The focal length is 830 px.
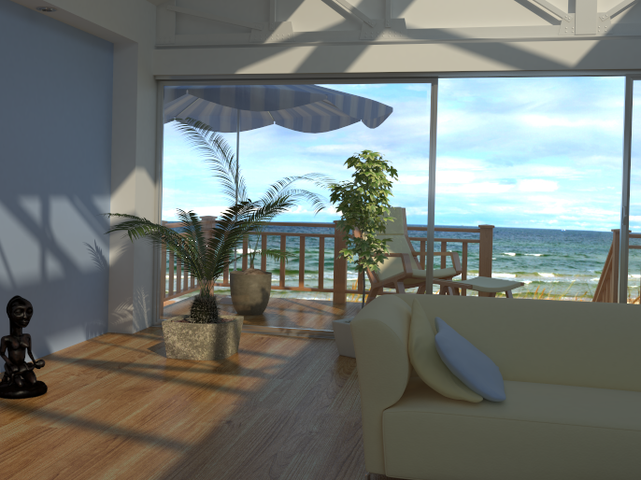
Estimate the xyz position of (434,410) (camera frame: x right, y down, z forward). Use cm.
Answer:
(41, 62, 308)

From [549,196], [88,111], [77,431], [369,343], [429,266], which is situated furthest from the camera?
[549,196]

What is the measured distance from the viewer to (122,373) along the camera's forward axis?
194 inches

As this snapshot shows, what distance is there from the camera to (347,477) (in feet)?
10.8

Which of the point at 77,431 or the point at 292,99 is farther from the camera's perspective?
the point at 292,99

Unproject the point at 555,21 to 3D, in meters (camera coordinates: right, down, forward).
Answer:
(1.66, -1.55, 5.94)

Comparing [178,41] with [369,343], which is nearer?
[369,343]

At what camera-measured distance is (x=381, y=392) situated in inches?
123

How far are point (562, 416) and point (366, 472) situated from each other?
75cm

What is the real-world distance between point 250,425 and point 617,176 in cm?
952

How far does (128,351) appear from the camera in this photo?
557cm

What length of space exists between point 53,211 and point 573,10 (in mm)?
3857

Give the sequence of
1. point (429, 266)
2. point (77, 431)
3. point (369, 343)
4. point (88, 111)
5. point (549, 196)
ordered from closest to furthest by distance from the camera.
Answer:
1. point (369, 343)
2. point (77, 431)
3. point (88, 111)
4. point (429, 266)
5. point (549, 196)

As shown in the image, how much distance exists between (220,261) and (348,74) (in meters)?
1.77

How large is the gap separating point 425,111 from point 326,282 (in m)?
1.48

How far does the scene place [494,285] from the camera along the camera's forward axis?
6.74 metres

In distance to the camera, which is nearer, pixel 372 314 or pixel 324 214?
pixel 372 314

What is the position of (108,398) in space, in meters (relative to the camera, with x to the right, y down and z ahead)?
(-1.11, 0.83, 4.34)

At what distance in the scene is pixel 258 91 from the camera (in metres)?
6.38

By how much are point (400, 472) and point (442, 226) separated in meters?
9.68

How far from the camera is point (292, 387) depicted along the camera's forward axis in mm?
4749

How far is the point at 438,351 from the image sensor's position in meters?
3.12

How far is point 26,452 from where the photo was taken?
11.2 ft
